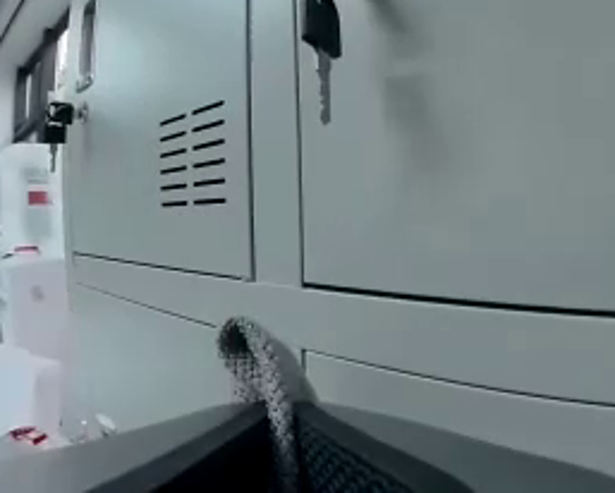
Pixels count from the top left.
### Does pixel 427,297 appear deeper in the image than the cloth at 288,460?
Yes

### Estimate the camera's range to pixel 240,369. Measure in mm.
I'd say 115mm.

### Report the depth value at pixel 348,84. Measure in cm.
14.5cm.

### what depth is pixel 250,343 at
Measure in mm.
Somewhere near 112mm.

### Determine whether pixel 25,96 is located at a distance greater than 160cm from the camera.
Yes

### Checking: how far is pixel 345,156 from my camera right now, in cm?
Around 14.9cm.

